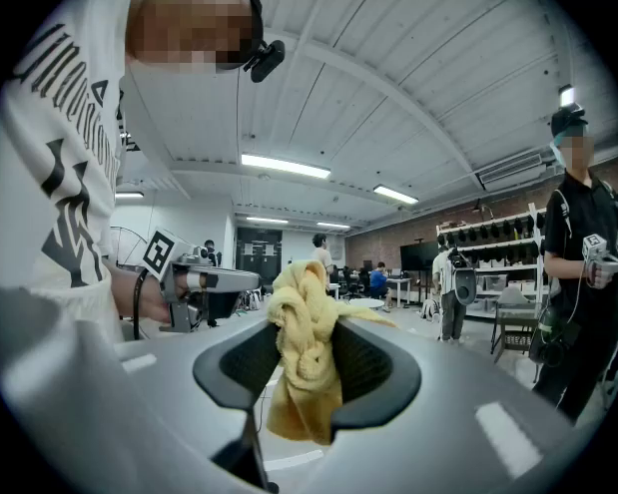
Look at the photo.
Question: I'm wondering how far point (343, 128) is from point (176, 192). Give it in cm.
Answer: 438.8 centimetres

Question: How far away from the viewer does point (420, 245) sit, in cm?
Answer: 359.3 centimetres

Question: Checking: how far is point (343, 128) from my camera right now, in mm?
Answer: 1678 millimetres

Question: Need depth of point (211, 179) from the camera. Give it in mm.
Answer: 2875 millimetres

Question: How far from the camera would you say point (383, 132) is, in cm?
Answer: 165.1 centimetres

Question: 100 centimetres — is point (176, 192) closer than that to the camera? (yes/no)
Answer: No

